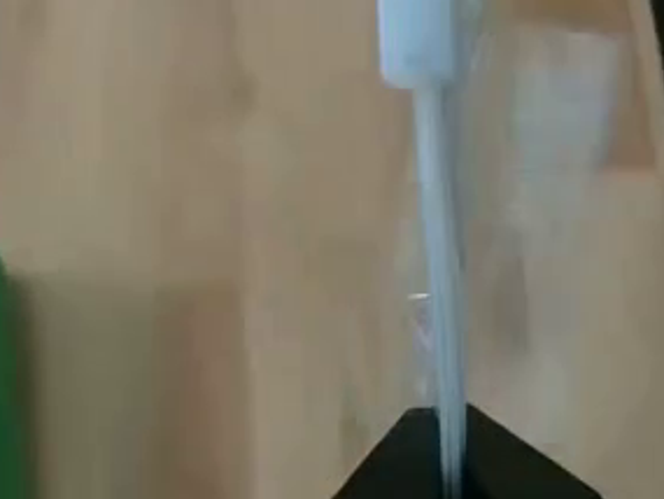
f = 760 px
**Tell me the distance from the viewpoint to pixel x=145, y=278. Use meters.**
0.249 meters.

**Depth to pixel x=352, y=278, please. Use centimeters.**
24.0 centimeters.

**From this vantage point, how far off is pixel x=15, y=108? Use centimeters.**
27.4 centimeters.

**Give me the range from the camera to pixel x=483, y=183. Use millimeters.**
244 millimeters.

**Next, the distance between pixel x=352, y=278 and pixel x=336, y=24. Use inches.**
3.6 inches.

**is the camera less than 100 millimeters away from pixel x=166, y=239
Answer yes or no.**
No.

